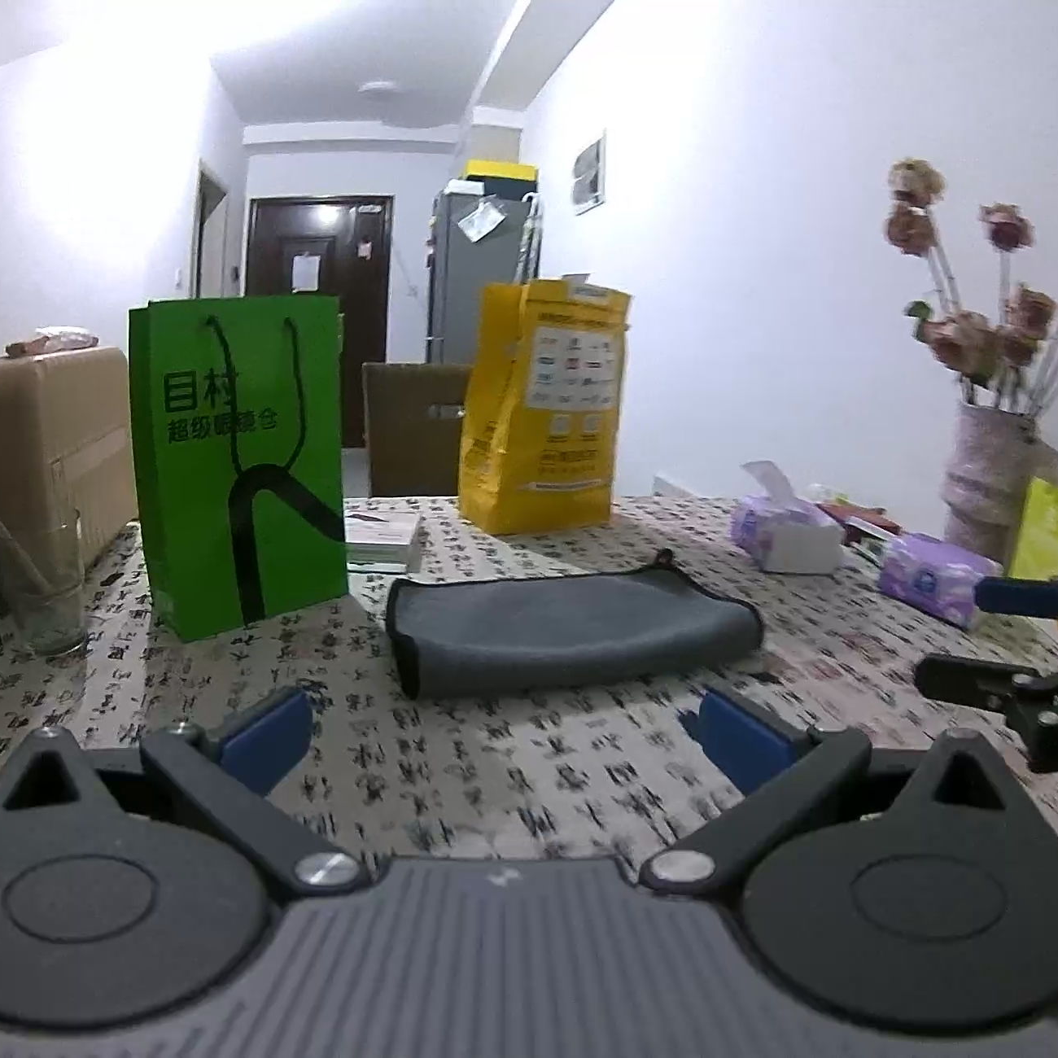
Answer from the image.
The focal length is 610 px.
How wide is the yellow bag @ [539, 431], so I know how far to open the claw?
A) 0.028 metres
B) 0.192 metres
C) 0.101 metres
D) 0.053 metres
B
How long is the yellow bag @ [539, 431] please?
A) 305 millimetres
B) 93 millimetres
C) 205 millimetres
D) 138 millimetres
A
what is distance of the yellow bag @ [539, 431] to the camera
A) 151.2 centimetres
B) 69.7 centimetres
B
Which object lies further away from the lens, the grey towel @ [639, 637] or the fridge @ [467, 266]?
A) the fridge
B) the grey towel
A
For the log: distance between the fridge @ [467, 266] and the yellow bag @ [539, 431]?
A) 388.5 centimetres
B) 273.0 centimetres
B
